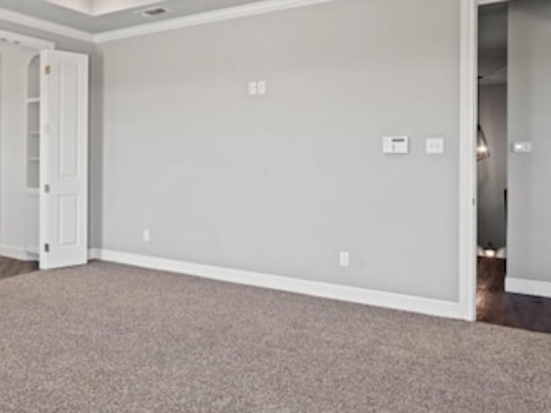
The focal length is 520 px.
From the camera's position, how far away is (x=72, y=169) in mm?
5476

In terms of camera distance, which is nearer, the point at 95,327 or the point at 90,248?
the point at 95,327

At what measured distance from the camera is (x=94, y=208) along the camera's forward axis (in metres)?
5.90

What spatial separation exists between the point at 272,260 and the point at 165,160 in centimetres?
161

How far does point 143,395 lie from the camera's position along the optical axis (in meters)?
2.66

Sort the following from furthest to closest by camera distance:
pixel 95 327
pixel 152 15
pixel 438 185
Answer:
pixel 152 15
pixel 438 185
pixel 95 327

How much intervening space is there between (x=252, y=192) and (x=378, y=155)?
1.26m

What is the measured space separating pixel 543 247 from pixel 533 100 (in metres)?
1.32

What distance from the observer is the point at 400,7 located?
4363 mm

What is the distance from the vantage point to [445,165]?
4.28 m

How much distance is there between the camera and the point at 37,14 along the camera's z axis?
4.88 m

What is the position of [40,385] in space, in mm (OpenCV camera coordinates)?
(-1253, 953, 2691)

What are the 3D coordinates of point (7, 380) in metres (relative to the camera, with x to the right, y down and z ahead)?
(-1.46, 0.95, 2.72)

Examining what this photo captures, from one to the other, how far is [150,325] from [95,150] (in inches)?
112

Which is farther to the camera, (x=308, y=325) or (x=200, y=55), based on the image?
(x=200, y=55)

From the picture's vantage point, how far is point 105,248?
5981 mm

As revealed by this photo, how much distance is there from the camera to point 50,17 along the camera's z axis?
5.02m

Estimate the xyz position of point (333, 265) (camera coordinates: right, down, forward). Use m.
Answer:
(0.48, 0.51, 4.75)

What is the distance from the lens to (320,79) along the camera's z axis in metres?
4.71

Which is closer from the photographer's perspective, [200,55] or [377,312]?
[377,312]

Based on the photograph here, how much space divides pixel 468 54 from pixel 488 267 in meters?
3.04

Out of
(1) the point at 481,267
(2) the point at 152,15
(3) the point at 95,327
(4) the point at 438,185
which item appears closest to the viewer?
(3) the point at 95,327

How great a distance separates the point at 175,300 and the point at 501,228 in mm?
4954
